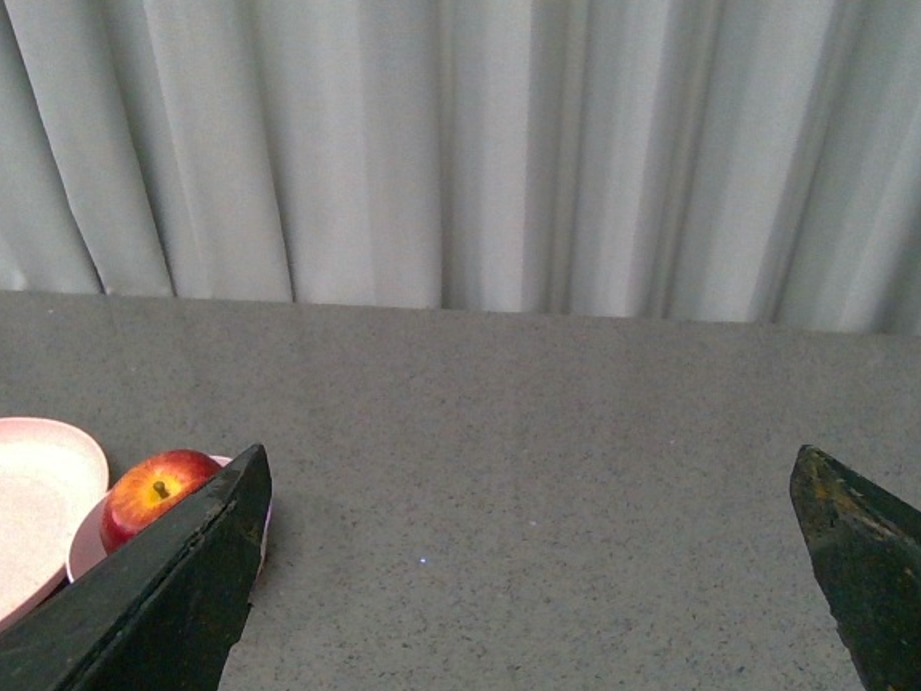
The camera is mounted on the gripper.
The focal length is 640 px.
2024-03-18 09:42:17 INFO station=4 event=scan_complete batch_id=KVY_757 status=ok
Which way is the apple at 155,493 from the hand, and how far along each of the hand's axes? left by 188 mm, down by 201 mm, forward by 189 mm
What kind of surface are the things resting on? A speckled grey surface
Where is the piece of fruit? The apple is in a bowl.
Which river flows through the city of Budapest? The Danube
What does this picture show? A red and yellow apple sits in a pink bowl beside a pale pink dish on a speckled grey surface, with a light grey curtain behind and dark gripper fingers at the edges.
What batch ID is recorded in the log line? The batch ID is KVY_757.
